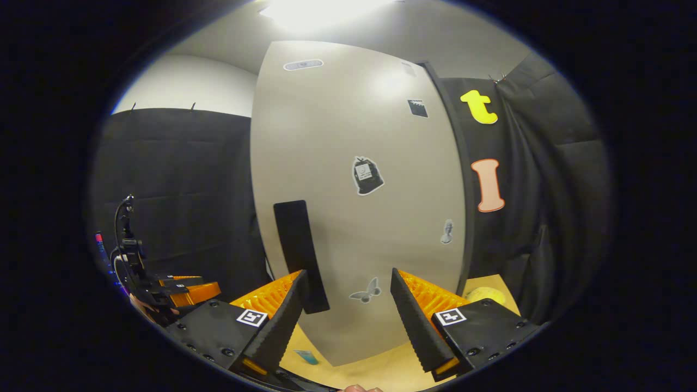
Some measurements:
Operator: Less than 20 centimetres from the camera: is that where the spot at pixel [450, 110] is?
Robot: No
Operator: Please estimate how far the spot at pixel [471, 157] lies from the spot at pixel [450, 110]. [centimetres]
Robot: 62.2 centimetres
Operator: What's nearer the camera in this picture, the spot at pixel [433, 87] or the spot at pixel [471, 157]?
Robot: The spot at pixel [433, 87]
